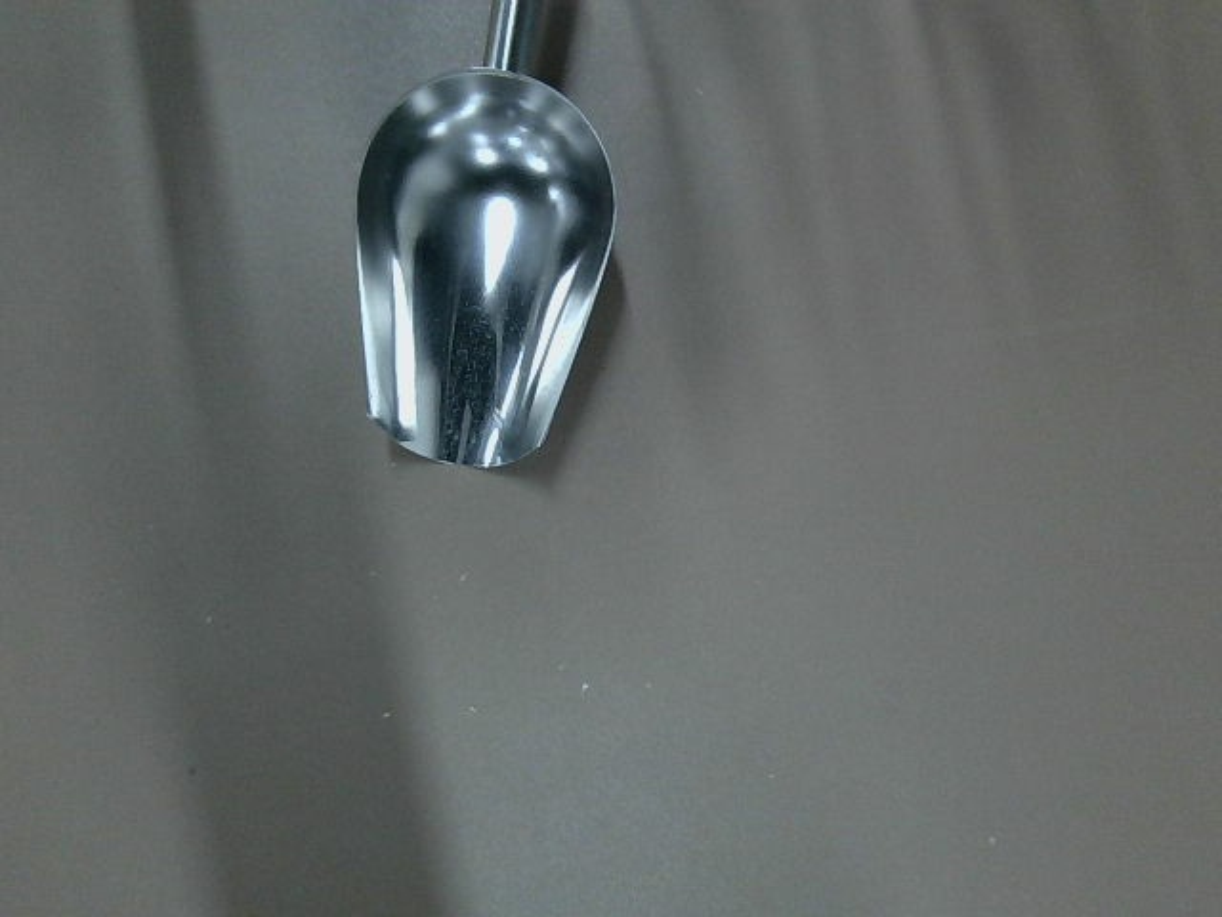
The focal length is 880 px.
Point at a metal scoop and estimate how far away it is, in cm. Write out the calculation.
Location: (485, 195)
Endpoints: (485, 52), (485, 467)
Size in the image = 467 - 52 = 415 px
True size ≈ 16.6 cm
Distance = focal length × true size / size in the image = 880 × 16.6 / 415 = 35.2 cm
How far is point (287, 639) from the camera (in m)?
0.36
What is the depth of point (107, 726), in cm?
35.2
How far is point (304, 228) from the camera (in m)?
0.37
